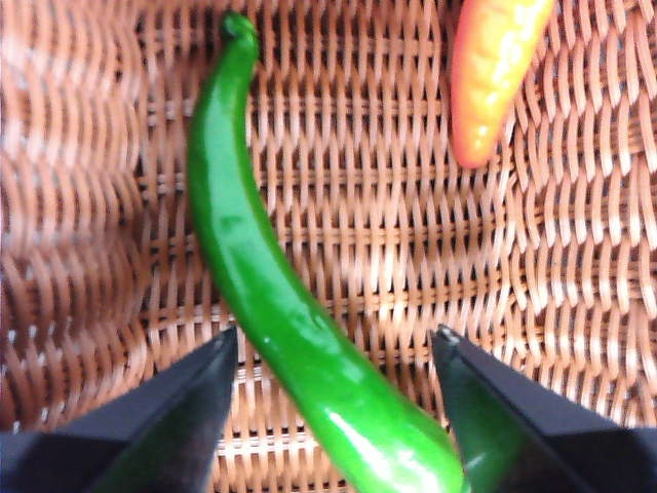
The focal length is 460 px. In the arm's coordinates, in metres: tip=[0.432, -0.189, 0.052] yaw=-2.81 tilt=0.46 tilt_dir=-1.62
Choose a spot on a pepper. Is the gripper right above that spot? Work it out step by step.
Pepper: pixel (498, 31)
Where the gripper would land: (334, 340)
Error right in the image ≈ 0.053 m
Error up in the image ≈ 0.096 m
Image right, in the arm's axes = (cos(yaw), sin(yaw)) = (cos(-2.81), sin(-2.81)) = (-0.946, -0.326)
Image up, in the arm's axes = (-sin(yaw), cos(yaw)) = (0.326, -0.946)
Move = error right * image right + error up * image up = 0.053 * (-0.946, -0.326) + 0.096 * (0.326, -0.946) = (-0.019, -0.108) m
Goal = tip + move = (0.432, -0.189) + (-0.019, -0.108) = (0.413, -0.297) m
Length of the move = sqrt((-0.019)^2 + (-0.108)^2) = 0.110 m
Lined up (within 0.02 m)? 0.110 >= 0.02, so no
